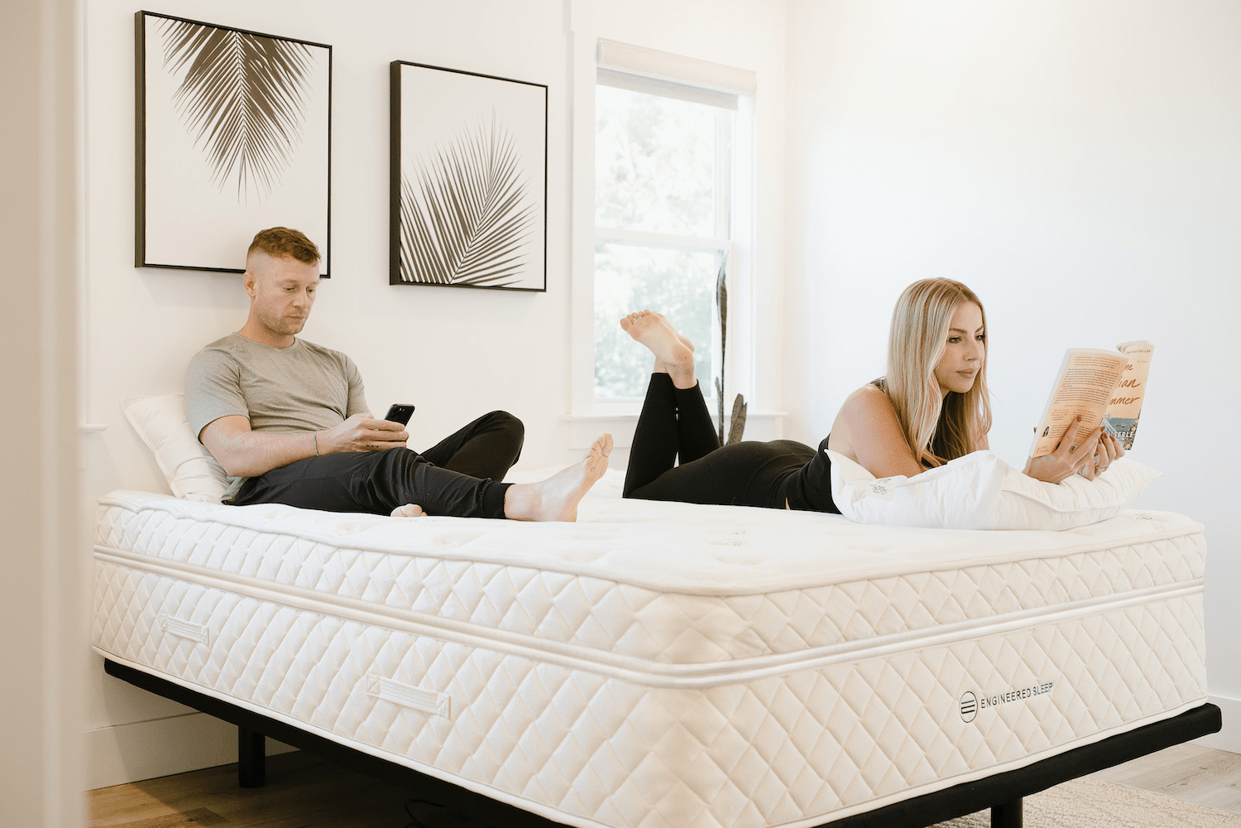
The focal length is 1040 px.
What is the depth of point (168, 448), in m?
2.695
